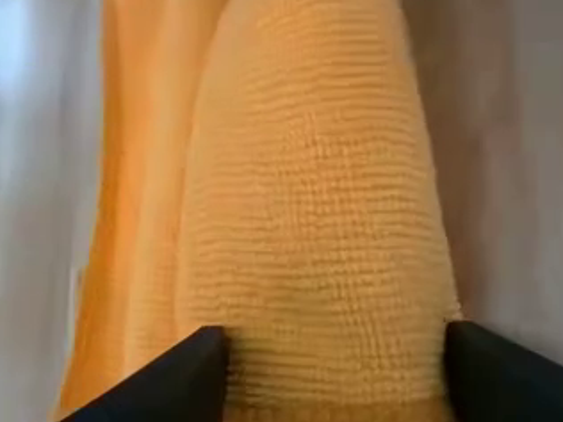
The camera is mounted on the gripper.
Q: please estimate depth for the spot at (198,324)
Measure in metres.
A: Estimated at 0.11 m.
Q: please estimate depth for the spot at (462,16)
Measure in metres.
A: Estimated at 0.13 m.
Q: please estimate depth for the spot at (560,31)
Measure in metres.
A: Estimated at 0.11 m.
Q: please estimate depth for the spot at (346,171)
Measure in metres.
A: Estimated at 0.11 m.
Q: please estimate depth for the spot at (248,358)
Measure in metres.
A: Estimated at 0.10 m.
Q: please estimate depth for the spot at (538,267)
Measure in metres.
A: Estimated at 0.11 m.
